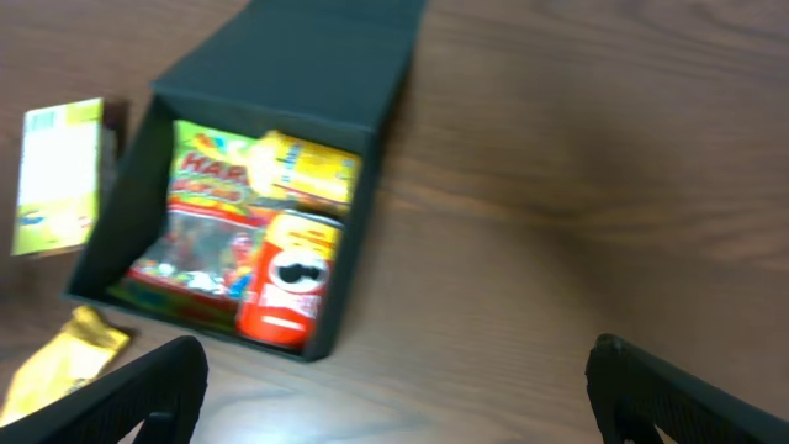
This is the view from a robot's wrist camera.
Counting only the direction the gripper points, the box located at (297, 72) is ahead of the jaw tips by 336 mm.
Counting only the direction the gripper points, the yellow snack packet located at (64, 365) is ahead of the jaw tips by 180 mm.
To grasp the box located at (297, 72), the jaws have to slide left.
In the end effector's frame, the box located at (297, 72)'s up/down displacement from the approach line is 41 mm up.
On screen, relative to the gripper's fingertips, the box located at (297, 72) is higher.
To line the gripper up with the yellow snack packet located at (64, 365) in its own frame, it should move 277 mm left and 180 mm down.
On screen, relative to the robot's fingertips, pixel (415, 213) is higher.
